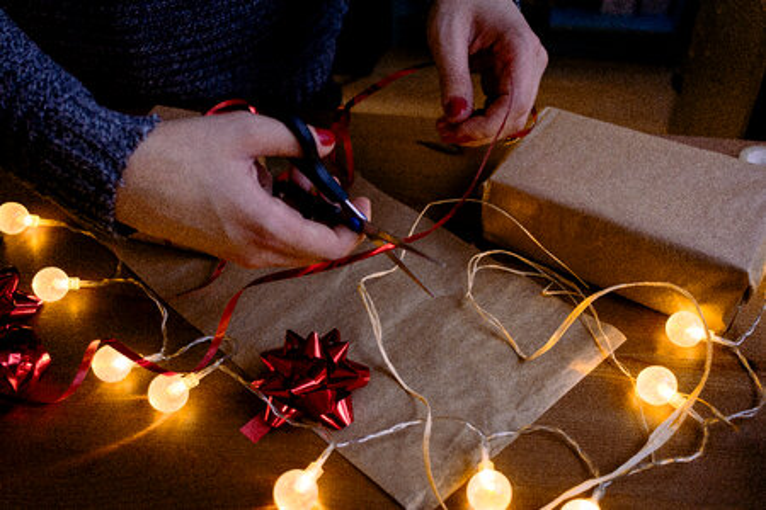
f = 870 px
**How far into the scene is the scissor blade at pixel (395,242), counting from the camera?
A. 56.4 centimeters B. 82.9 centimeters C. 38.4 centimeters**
A

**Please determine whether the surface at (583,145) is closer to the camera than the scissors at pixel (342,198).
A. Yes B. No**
B

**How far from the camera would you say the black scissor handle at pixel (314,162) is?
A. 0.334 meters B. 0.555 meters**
B

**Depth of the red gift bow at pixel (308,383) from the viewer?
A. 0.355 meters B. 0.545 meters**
B

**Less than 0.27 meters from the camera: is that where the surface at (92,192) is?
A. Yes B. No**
B

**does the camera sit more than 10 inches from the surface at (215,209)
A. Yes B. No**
A

